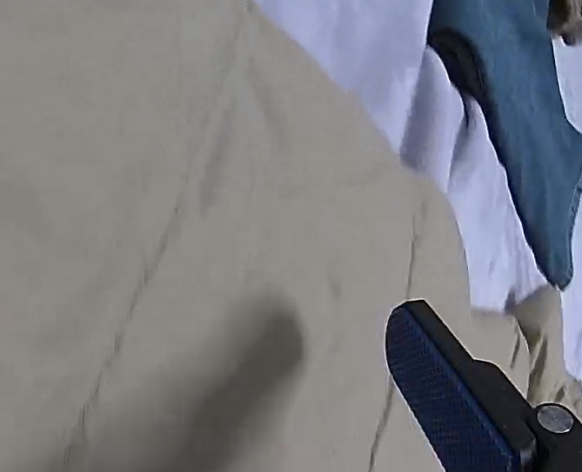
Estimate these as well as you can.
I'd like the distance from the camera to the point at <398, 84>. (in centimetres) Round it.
27 centimetres

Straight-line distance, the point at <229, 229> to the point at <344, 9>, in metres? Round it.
0.14 metres

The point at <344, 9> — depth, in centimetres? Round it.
23 centimetres

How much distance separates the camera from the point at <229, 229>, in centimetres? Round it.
15 centimetres

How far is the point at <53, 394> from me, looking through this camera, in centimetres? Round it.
10 centimetres

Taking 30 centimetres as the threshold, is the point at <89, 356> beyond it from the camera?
no

